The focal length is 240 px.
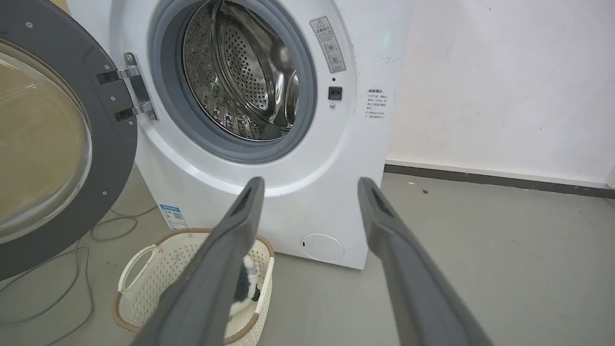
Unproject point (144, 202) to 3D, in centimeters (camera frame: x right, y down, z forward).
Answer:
(-65.5, 12.3, 93.9)

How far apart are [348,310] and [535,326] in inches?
17.07

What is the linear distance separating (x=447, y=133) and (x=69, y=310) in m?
1.296

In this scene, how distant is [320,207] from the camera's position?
530 millimetres

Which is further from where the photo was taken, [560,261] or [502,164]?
[502,164]

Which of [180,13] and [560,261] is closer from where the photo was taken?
[180,13]

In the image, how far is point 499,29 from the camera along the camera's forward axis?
0.670 meters

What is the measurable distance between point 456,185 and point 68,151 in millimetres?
1178

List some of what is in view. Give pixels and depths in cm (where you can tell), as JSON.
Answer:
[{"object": "round filter cap", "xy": [321, 247], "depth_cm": 60.9}, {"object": "thin cable", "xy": [116, 234]}]

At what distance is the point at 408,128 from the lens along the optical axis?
0.903m

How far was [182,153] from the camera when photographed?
1.872ft

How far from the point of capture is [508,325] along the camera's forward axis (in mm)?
518

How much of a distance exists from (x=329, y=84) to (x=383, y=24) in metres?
0.117

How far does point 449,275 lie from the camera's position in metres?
0.613

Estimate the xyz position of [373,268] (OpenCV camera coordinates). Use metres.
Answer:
(0.189, 0.274, 0.661)

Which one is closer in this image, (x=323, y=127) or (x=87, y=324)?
(x=323, y=127)

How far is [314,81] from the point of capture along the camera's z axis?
1.312 feet

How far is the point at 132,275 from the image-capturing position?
2.261 ft
